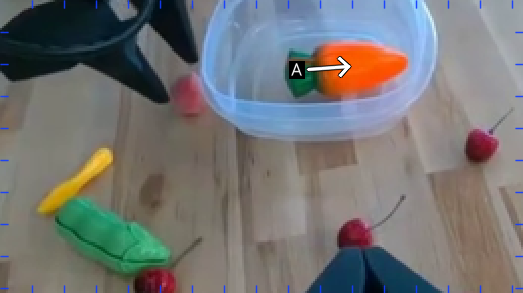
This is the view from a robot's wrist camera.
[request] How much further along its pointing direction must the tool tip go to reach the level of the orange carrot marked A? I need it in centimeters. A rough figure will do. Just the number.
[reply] 29
